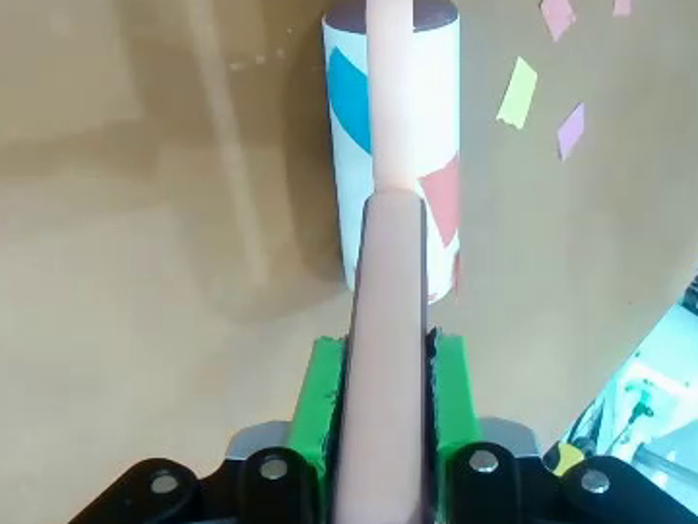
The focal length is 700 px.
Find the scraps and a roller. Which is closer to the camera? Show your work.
Scraps: at (516, 90), depth ~ 32.0 cm
Roller: at (390, 131), depth ~ 18.0 cm
Compare the depths: 18.0 < 32.0
Closer: roller
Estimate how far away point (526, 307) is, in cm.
39.3
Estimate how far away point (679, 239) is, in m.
0.58
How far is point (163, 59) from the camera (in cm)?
18.8
